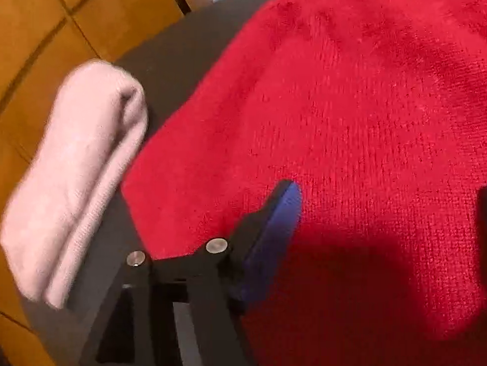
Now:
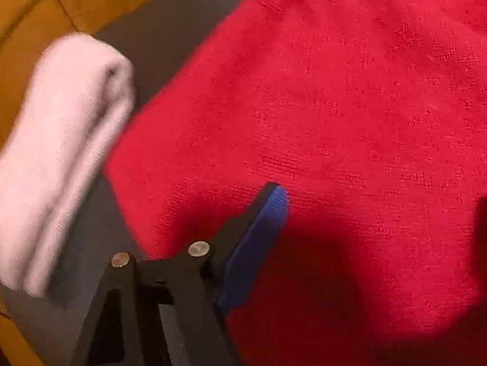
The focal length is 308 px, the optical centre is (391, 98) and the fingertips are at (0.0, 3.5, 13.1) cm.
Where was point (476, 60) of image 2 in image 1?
[470, 63]
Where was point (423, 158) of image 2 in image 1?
[417, 164]
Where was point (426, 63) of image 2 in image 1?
[420, 69]
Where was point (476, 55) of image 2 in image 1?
[470, 58]
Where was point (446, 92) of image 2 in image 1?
[439, 96]
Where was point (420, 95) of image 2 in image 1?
[414, 101]
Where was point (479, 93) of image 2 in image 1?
[473, 96]
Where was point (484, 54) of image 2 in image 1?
[478, 57]
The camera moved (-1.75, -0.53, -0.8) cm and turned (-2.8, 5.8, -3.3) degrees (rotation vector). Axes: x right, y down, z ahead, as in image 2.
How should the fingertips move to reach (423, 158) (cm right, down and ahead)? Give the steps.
Match in image 1: (417, 164)
Lens distortion: small
Without the rotation = (417, 164) rotated by (2.8, -5.8, 3.3) degrees = (382, 149)
Parallax in x = 382 − 423 = -41 px
Pixels from centre = 382 − 391 = -9 px
Depth = (focal length × move right − pixels from centre × move ahead) ÷ parallax = (308 × (-1.75) − (-9) × (-0.8)) ÷ (-41) = (-539 − 7.2) ÷ (-41) = -546.2 ÷ (-41) = 13.3 cm
Right of the camera = (x − centre x) × depth ÷ focal length = (423 − 391) × 13.3 ÷ 308 = 1.4 cm
Down from the camera = (y − centre y) × depth ÷ focal length = (158 − 98) × 13.3 ÷ 308 = 2.6 cm
From the fingertips = (right, down, depth) − fingertips = (1.4, 2.6, 13.3) − (0.0, 3.5, 13.1) = (1.4, -0.9, 0.2) cm
Is that point where the fingertips would close? yes
